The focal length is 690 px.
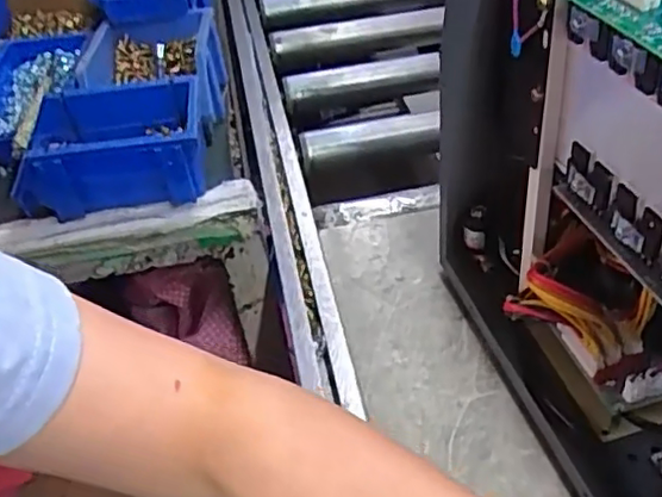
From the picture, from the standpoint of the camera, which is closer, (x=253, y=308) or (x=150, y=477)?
(x=150, y=477)

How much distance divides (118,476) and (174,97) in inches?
17.03

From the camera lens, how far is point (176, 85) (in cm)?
65.3

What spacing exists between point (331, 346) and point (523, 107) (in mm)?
220

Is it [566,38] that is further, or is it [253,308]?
[253,308]

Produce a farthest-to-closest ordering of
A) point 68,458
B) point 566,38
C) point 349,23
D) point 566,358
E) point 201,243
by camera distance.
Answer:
point 349,23 > point 201,243 > point 566,358 > point 566,38 > point 68,458

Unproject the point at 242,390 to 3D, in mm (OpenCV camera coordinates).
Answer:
(-40, 64, 317)

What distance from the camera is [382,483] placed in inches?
11.61

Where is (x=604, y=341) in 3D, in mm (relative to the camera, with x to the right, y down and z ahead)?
(173, 59, 424)

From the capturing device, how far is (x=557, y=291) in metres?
0.41

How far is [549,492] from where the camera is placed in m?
0.40

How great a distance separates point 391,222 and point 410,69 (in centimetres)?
32.4

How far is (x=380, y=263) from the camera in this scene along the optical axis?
0.58 m

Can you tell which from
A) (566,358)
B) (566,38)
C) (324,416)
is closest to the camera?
(324,416)

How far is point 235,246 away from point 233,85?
0.879 ft

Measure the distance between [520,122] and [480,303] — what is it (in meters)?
0.14

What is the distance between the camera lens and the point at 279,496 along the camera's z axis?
303mm

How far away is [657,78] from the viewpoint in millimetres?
297

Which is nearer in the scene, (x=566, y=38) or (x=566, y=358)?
(x=566, y=38)

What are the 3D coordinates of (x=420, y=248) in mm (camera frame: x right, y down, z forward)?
(76, 0, 578)

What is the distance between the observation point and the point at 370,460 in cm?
30.2

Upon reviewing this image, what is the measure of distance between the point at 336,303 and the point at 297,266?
6.4cm

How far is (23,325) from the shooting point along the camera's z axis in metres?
0.25
